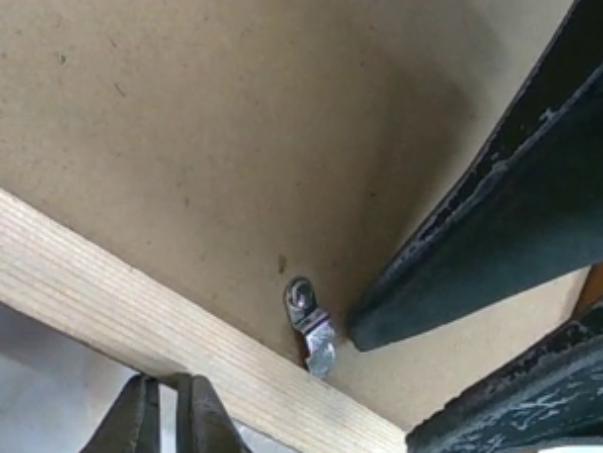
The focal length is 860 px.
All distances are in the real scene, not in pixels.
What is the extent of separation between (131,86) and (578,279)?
15.4 centimetres

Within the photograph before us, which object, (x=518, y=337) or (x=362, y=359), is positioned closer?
(x=362, y=359)

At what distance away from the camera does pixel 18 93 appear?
124 millimetres

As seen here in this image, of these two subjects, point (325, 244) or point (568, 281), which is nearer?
point (325, 244)

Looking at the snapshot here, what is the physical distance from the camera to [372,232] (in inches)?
7.29

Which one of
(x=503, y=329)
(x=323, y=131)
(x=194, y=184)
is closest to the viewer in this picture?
(x=194, y=184)

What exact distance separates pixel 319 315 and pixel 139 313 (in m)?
0.048

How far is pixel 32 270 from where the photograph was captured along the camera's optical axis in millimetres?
122

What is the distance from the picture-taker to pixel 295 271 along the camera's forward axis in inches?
6.73

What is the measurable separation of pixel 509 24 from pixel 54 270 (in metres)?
0.128

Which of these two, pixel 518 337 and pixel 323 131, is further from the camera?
pixel 518 337

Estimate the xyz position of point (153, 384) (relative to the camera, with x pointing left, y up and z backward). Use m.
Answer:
(0.025, -0.026, -0.139)

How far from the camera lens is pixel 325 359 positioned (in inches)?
7.01

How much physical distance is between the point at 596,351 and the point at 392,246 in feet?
0.188

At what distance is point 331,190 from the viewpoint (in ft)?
0.572

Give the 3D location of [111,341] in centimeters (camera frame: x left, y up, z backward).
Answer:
(3.1, -1.8, -13.4)

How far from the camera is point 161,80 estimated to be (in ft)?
0.465

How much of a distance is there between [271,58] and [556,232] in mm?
66

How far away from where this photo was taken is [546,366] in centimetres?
14.7

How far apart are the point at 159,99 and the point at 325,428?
0.250 ft

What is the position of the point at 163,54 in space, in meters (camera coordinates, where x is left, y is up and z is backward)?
(0.023, 0.028, -0.142)

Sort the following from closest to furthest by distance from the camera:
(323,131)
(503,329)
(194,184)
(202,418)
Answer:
(202,418) < (194,184) < (323,131) < (503,329)

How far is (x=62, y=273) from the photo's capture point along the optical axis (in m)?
0.126
